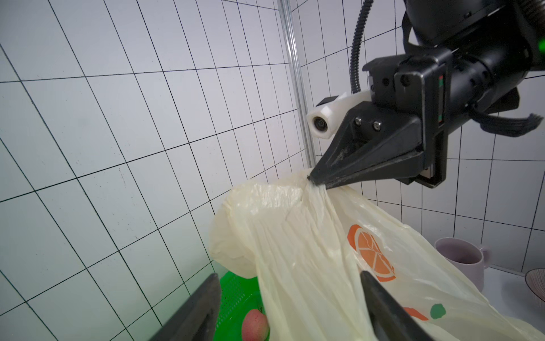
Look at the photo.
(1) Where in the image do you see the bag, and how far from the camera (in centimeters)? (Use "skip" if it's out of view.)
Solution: (309, 236), 11.5 centimetres
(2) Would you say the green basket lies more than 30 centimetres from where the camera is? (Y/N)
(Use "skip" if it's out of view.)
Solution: Y.
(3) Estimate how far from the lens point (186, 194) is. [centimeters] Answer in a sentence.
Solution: Measured from the camera, point (186, 194) is 50.7 centimetres away.
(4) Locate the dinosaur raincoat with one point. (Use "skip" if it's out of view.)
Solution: skip
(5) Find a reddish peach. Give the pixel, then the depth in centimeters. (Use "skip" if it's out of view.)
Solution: (255, 324), 43.8 centimetres
